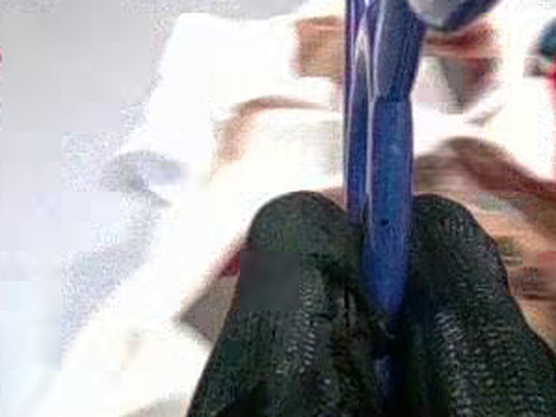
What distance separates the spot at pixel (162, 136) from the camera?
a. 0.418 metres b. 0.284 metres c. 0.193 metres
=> a
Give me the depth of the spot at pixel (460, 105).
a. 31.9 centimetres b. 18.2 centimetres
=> a
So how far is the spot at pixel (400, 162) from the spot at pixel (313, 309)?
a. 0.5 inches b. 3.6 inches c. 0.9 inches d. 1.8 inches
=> c
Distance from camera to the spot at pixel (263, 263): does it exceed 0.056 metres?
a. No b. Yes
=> b
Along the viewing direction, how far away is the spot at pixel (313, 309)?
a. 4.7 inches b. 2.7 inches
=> b
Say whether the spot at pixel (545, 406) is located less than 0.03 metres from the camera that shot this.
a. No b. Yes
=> a
